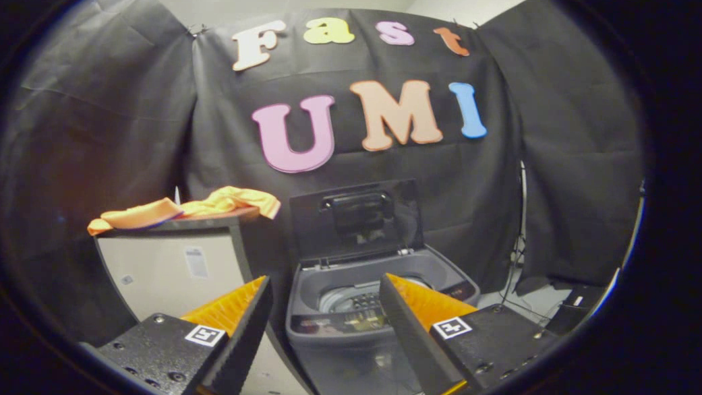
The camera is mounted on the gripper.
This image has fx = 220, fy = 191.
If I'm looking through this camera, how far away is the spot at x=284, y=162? 759 mm
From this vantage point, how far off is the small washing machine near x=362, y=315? 357 mm
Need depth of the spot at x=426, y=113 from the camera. 800 mm
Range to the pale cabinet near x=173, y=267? 262 mm
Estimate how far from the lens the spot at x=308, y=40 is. 754 mm
